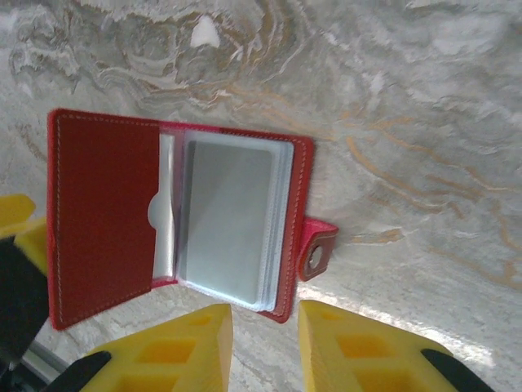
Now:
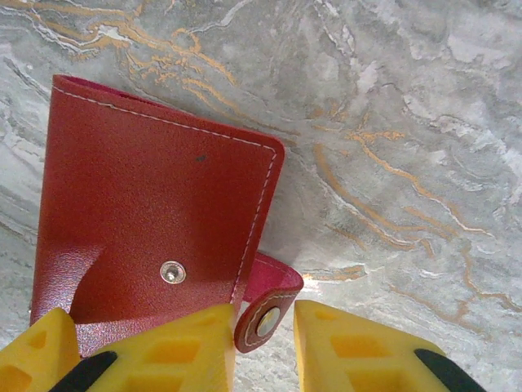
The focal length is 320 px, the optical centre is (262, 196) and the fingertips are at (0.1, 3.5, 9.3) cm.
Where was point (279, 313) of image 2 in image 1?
[321, 251]
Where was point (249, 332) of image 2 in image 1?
[306, 265]
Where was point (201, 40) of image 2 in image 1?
[269, 85]
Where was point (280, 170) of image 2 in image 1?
[315, 158]
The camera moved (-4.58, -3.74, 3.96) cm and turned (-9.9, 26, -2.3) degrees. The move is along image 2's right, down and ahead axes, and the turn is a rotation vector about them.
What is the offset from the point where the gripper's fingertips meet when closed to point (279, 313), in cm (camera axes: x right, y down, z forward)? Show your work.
In image 1: (321, 251)
Lens distortion: small
Without the rotation = (321, 251) rotated by (9.9, -26, 2.3) degrees = (172, 194)
Disparity in y = 194 − 313 = -119 px
Pixels from centre = 194 − 196 = -2 px
Depth = (focal length × move down − pixels from centre × move ahead) ÷ disparity = (320 × (-3.74) − (-2) × 3.96) ÷ (-119) = (-1196.8 − (-7.92)) ÷ (-119) = -1188.88 ÷ (-119) = 10.0 cm
Right of the camera = (x − centre x) × depth ÷ focal length = (279 − 262) × 10.0 ÷ 320 = 0.5 cm
Down from the camera = (y − centre y) × depth ÷ focal length = (313 − 196) × 10.0 ÷ 320 = 3.7 cm
Offset = (right, down, depth) − fingertips = (0.5, 3.7, 10.0) − (0.1, 3.5, 9.3) = (0.4, 0.2, 0.7) cm
Between the fingers? maybe
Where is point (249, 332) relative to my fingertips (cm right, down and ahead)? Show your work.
In image 1: (306, 265)
Lens distortion: small
Without the rotation = (306, 265) rotated by (9.9, -26, 2.3) degrees = (155, 208)
Disparity in y = 208 − 332 = -124 px
Pixels from centre = 208 − 196 = 12 px
Depth = (focal length × move down − pixels from centre × move ahead) ÷ disparity = (320 × (-3.74) − 12 × 3.96) ÷ (-124) = (-1196.8 − 47.52) ÷ (-124) = -1244.32 ÷ (-124) = 10.0 cm
Right of the camera = (x − centre x) × depth ÷ focal length = (249 − 262) × 10.0 ÷ 320 = -0.4 cm
Down from the camera = (y − centre y) × depth ÷ focal length = (332 − 196) × 10.0 ÷ 320 = 4.2 cm
Offset = (right, down, depth) − fingertips = (-0.4, 4.2, 10.0) − (0.1, 3.5, 9.3) = (-0.5, 0.7, 0.7) cm
Between the fingers? maybe
